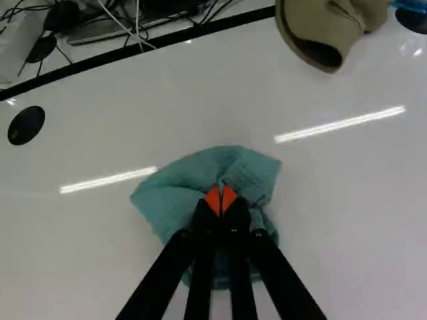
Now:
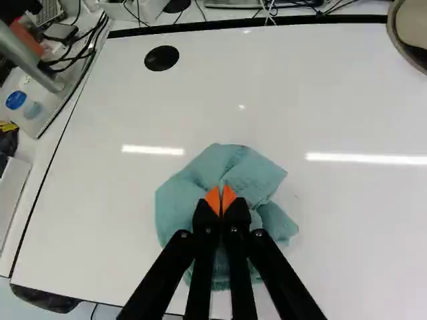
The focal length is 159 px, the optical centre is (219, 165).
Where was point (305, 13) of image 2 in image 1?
[182, 27]
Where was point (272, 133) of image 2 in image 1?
hidden
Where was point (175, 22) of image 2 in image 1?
[38, 74]
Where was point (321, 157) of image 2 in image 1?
hidden
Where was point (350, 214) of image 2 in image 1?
hidden
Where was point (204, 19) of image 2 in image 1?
[69, 62]
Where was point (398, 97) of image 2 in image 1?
[294, 113]
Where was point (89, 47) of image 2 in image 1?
out of view
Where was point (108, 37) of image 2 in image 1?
out of view
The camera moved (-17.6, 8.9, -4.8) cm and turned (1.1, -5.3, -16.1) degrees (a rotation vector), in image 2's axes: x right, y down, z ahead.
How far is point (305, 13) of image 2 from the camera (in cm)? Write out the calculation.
Match in image 1: (182, 27)
Lens distortion: too large to triangulate
Depth by eye ≈ 37.7 cm
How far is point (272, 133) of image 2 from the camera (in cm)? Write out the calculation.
Match in image 1: hidden, so can't triangulate
Depth by eye ≈ 28.1 cm
